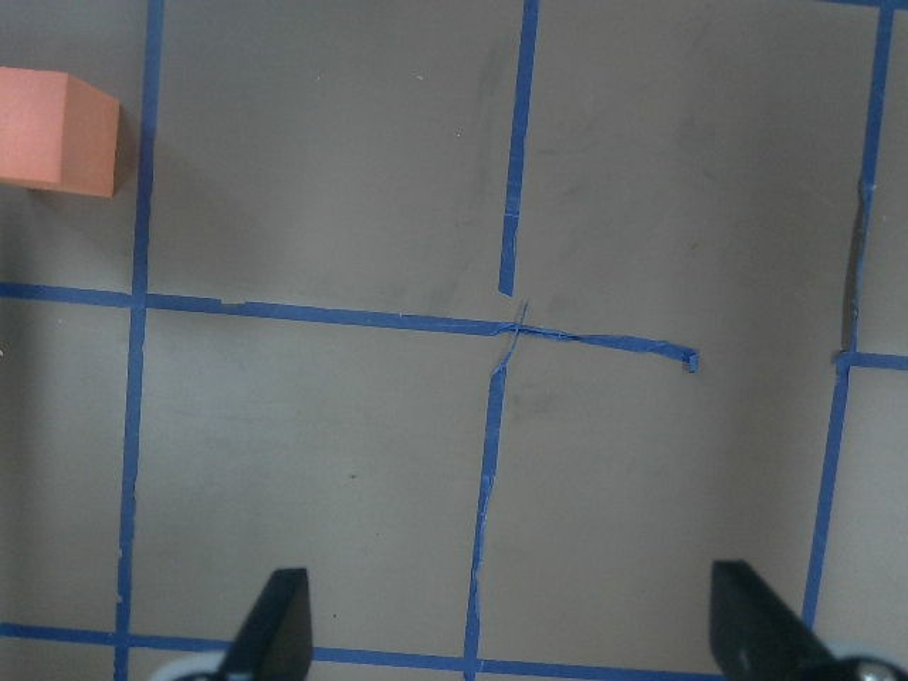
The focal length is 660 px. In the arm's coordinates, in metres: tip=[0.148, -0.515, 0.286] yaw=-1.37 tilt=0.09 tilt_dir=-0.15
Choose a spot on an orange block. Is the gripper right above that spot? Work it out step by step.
Orange block: at (58, 121)
Going straight down, the gripper lands at: (466, 416)
Error right in the image ≈ -0.230 m
Error up in the image ≈ 0.185 m
Image right, in the arm's axes = (cos(yaw), sin(yaw)) = (cos(-1.37), sin(-1.37)) = (0.199, -0.980)
Image up, in the arm's axes = (-sin(yaw), cos(yaw)) = (0.980, 0.199)
Move = error right × image right + error up × image up = -0.230 × (0.199, -0.980) + 0.185 × (0.980, 0.199) = (0.136, 0.262) m
New position = tip + move = (0.148, -0.515) + (0.136, 0.262) = (0.284, -0.253) m
Distance to move = √(0.136² + 0.262²) = 0.295 m
Lined up (within 0.02 m)? 0.295 ≥ 0.02, so no
